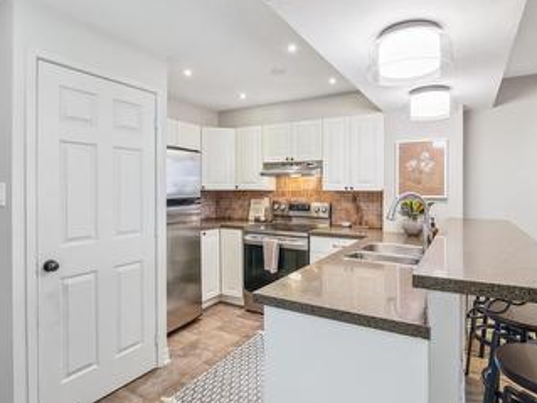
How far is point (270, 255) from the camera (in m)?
3.621
